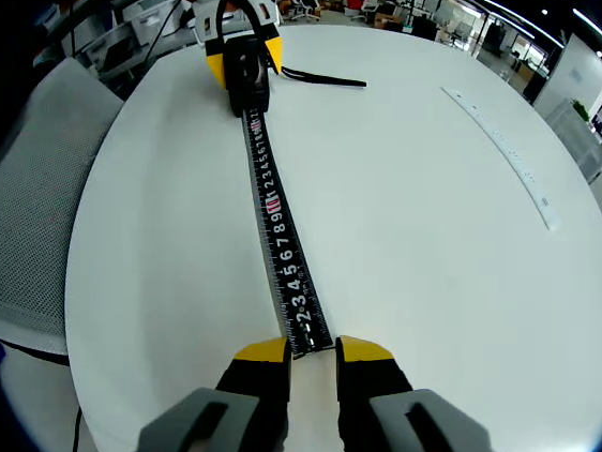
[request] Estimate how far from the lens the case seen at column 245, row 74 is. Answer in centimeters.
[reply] Around 18.2 centimeters
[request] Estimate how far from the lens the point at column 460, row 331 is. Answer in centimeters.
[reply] Around 12.2 centimeters
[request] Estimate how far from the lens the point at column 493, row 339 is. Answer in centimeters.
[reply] Around 11.5 centimeters
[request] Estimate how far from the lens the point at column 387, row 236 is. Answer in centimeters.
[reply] Around 15.8 centimeters
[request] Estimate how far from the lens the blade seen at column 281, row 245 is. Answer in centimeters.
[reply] Around 14.5 centimeters
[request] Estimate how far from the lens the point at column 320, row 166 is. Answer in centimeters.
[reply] Around 18.8 centimeters
